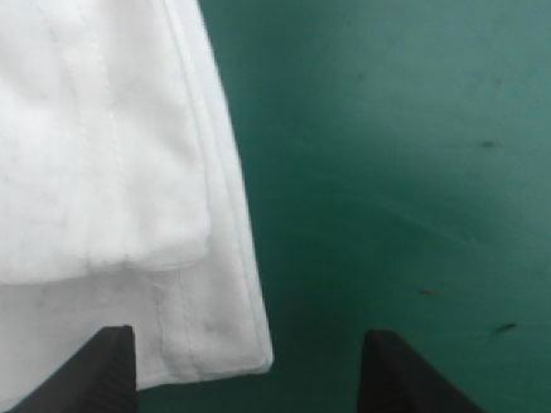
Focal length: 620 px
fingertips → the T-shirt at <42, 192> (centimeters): 5
